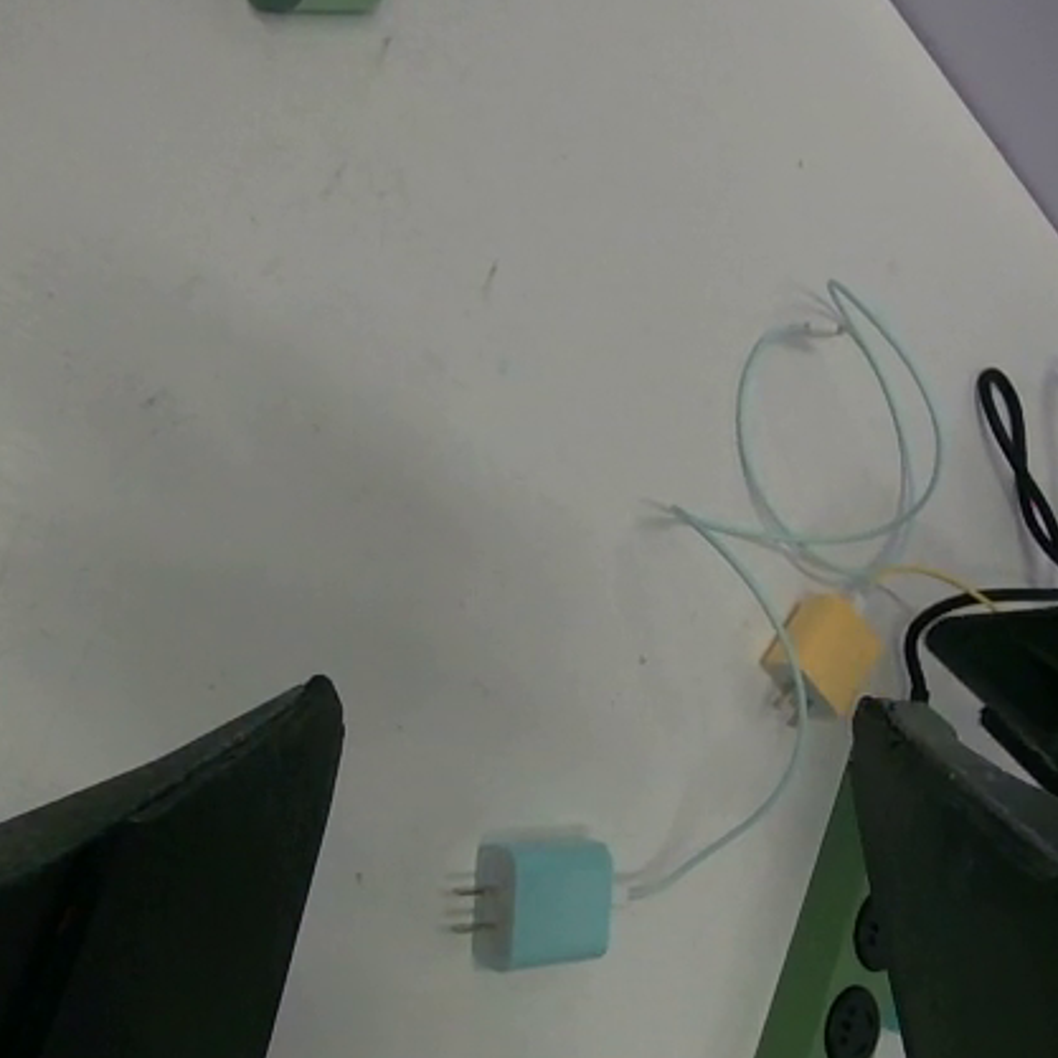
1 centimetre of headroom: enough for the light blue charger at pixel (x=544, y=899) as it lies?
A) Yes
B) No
B) No
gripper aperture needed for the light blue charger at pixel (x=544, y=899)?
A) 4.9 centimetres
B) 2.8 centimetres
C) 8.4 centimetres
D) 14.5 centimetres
A) 4.9 centimetres
